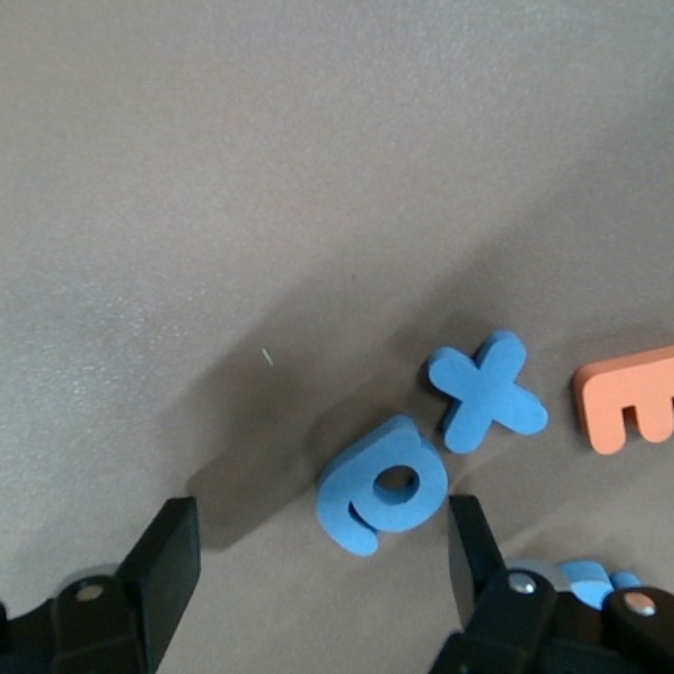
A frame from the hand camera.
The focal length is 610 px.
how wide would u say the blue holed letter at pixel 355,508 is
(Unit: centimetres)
3.3 centimetres
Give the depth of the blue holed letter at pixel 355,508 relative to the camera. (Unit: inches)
5.7 inches
